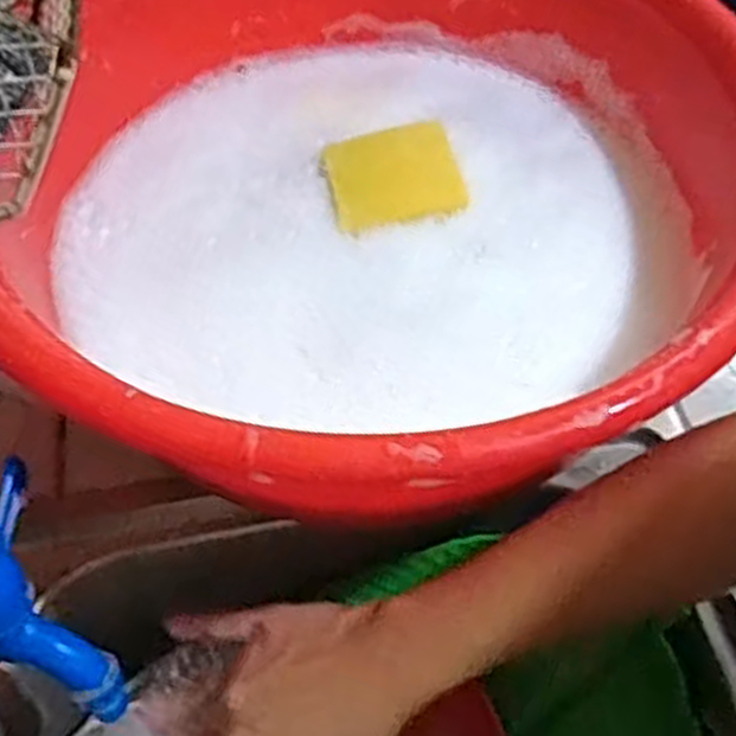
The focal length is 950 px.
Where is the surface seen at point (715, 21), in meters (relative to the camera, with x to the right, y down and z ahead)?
(0.194, -0.194, 0.509)

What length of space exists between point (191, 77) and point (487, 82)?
0.668ft

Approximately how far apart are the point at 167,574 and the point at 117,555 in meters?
0.027

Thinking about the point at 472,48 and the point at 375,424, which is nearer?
the point at 375,424

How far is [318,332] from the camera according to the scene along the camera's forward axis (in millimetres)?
503

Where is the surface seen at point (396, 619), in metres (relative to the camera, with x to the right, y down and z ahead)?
(0.013, 0.113, 0.435)

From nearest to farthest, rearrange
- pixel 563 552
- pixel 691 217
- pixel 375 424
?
pixel 563 552
pixel 375 424
pixel 691 217

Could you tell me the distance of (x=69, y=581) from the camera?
1.618 feet

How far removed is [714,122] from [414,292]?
191 millimetres

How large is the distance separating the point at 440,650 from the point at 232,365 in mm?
178

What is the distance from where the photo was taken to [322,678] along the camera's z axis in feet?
1.425

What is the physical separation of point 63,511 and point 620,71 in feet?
1.384

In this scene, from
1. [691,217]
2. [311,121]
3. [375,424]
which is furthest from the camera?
[311,121]

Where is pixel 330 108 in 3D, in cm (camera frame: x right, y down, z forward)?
(-2.5, -17.2, 62.2)

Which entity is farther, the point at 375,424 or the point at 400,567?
the point at 400,567

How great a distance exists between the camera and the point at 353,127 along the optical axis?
611 mm

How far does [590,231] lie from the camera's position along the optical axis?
21.80 inches

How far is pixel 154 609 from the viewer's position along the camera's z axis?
1.654 feet

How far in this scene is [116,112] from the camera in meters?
0.614

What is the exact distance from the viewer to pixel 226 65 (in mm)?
651

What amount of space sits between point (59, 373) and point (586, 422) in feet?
0.666

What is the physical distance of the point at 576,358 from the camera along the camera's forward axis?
49.0 centimetres

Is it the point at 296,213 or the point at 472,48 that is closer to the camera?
the point at 296,213
